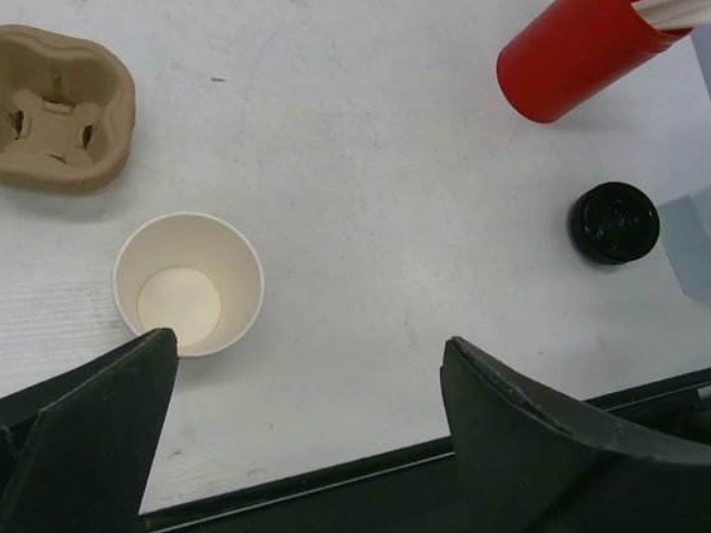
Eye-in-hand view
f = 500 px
Which way must the brown moulded cup carrier seen at (x=38, y=105) move to reach the tan cup seen at (x=189, y=285), left or right?
A) left
B) right
B
which way does the brown moulded cup carrier seen at (x=38, y=105) move in the image to get to the tan cup seen at (x=189, y=285), up or down?
A) up
B) down
B
